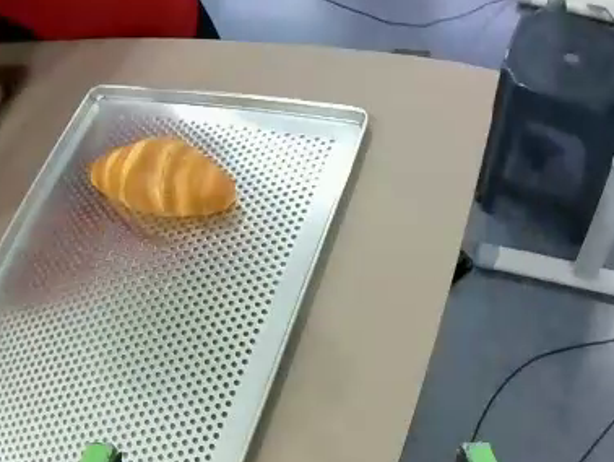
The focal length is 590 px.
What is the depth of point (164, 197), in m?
0.463
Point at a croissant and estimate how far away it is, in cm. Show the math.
Position in the image: (163, 176)
Opposite edges: (161, 137), (161, 220)
Apparent size = 220 − 137 = 83 px
Actual size ≈ 7.0 cm
Depth = focal length × actual size / apparent size = 590 × 7.0 / 83 = 49.8 cm
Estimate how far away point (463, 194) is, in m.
0.440
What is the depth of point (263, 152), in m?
0.502
